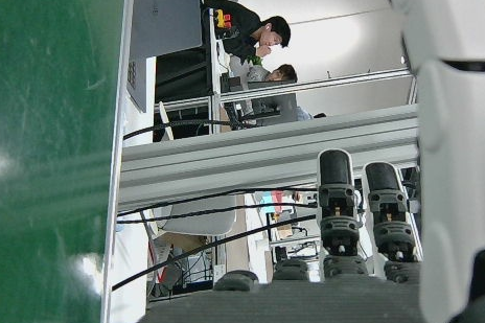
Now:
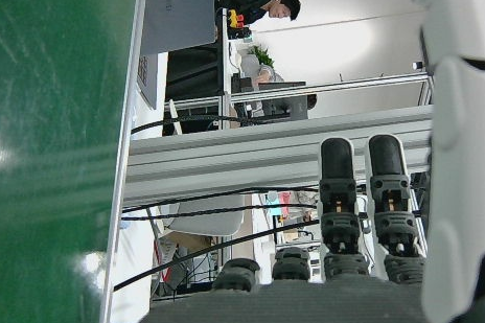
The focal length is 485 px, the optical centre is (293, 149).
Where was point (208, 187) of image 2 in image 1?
[198, 190]
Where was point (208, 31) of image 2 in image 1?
[195, 35]
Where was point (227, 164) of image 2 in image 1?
[215, 167]
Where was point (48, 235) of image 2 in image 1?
[52, 241]
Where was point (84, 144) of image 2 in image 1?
[80, 157]
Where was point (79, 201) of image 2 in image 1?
[78, 208]
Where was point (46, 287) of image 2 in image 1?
[52, 287]
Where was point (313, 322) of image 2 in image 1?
on the gripper
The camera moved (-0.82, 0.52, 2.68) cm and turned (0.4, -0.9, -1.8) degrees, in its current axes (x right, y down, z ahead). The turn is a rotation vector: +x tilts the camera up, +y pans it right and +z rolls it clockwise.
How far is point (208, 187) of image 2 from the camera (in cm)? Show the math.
Match in image 1: (198, 190)
Lens distortion: small
Without the rotation = (198, 190) rotated by (-0.4, 0.9, 1.8) degrees = (205, 190)
Parallax in x = 205 - 208 = -3 px, too small to triangulate
Depth by eye ≈ 47.4 cm
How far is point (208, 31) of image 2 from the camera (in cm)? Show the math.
Match in image 1: (195, 35)
Lens distortion: small
Without the rotation = (195, 35) rotated by (-0.4, 0.9, 1.8) degrees = (207, 36)
Parallax in y = 36 - 31 = 5 px, too small to triangulate
Depth by eye ≈ 109.1 cm
